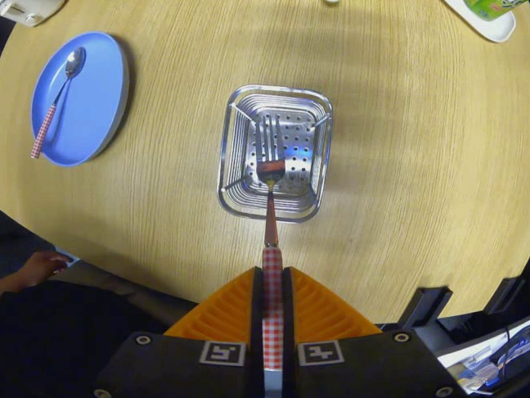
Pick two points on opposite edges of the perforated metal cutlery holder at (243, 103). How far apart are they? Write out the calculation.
Actual size ≈ 10.9 cm
Opposite edges: (221, 148), (328, 159)
Apparent size = √((328 − 221)² + (159 − 148)²) = 108 px
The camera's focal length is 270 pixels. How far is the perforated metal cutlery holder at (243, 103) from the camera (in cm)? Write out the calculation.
Depth = focal length × actual size ÷ apparent size = 270 × 10.9 ÷ 108 = 27.2 cm
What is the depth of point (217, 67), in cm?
27.3
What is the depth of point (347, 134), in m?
0.257
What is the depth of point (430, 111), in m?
0.243
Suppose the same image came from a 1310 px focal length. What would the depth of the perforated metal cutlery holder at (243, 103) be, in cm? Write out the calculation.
Depth = focal length × actual size ÷ apparent size = 1310 × 10.9 ÷ 108 = 132.2 cm
